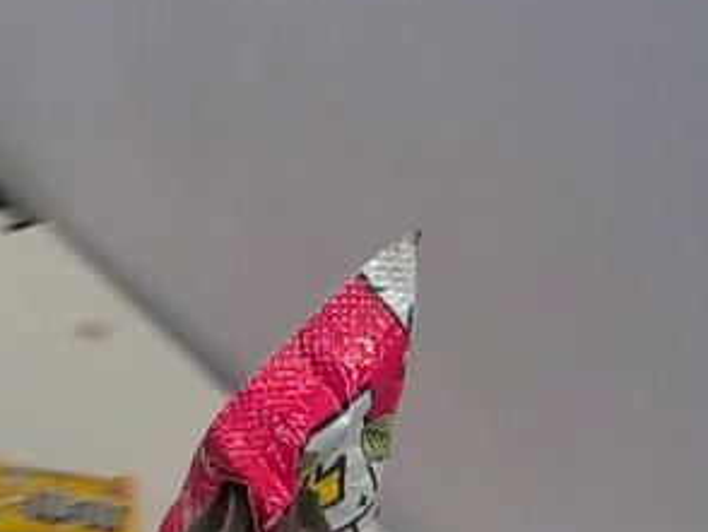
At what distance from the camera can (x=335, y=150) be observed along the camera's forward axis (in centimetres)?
65.8

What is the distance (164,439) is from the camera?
30.55 inches

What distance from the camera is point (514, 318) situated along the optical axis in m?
0.608

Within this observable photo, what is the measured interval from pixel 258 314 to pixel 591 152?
0.336 metres

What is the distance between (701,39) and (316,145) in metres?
0.273

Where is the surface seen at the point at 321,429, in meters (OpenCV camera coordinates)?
(-0.005, 0.024, 0.139)

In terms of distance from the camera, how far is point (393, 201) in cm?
64.0

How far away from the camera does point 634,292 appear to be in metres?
0.545

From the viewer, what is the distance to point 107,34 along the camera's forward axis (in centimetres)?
77.3

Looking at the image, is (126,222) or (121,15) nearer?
(121,15)

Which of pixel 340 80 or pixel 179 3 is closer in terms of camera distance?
pixel 340 80

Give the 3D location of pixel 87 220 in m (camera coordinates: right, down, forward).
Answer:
(-0.252, -0.043, 0.896)

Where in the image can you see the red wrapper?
[309,391]

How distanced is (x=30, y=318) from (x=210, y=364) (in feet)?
0.556

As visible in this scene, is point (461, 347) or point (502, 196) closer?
point (502, 196)

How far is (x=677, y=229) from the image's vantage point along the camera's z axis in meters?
0.516

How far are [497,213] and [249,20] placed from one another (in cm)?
22.2

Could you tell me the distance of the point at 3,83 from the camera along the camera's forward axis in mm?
902
